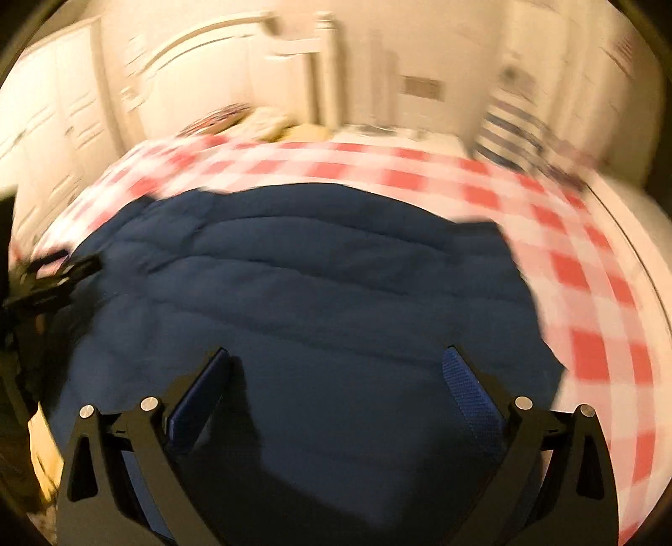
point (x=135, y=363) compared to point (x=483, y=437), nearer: point (x=483, y=437)
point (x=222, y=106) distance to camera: 41.4 in
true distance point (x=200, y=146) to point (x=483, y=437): 25.4 in
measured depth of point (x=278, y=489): 3.0 in
